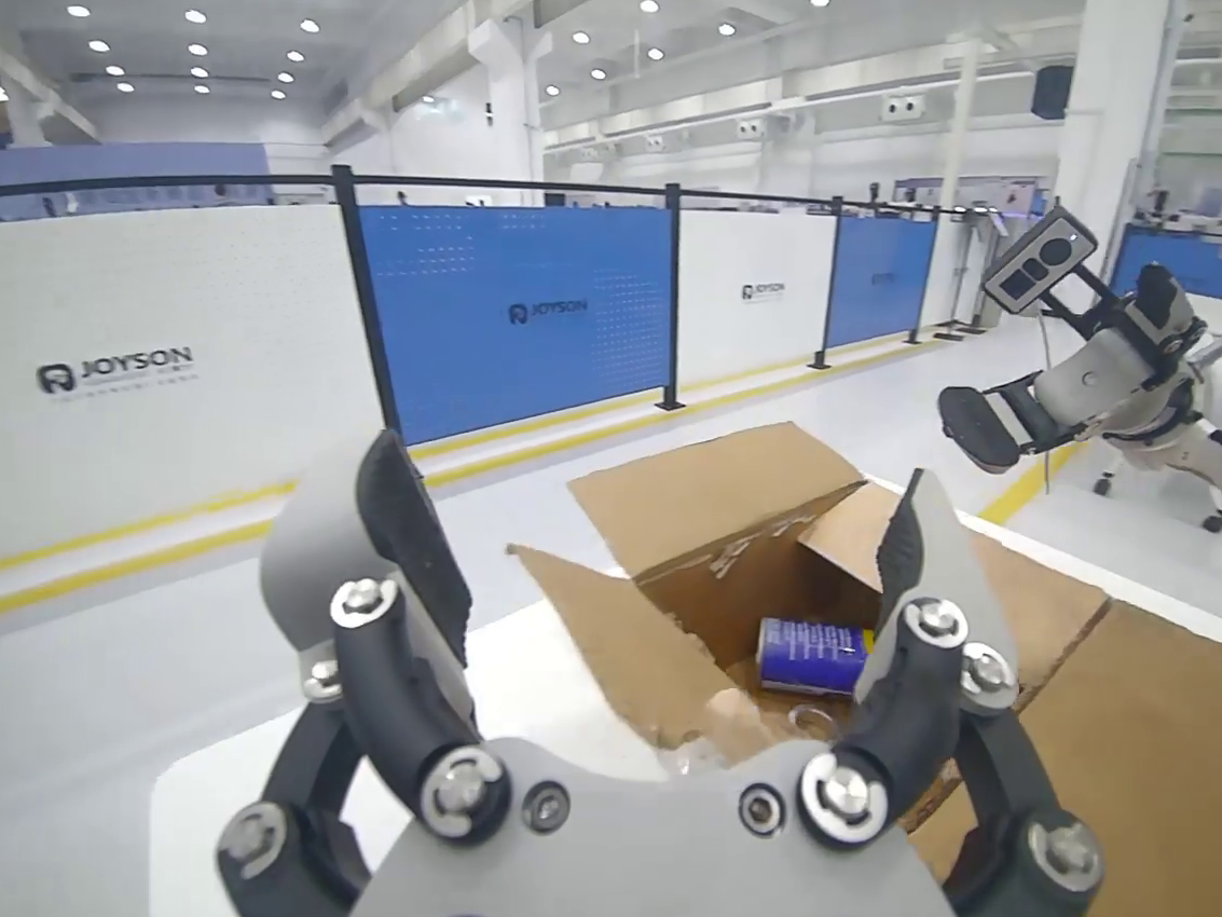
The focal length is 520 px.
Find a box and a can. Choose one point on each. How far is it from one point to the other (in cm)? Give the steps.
Box: at (1136, 697), depth: about 28.8 cm
Can: at (812, 654), depth: about 46.5 cm
Difference across the image: about 14.9 cm
Depth difference = 46.5 - 28.8 = 17.7 cm
Total distance = sqrt(difference across the image^2 + depth difference^2) = sqrt(14.9^2 + 17.7^2) = 23.1 cm
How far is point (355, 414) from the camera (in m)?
1.96
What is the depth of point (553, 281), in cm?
230.3
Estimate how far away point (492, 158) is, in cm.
672.5
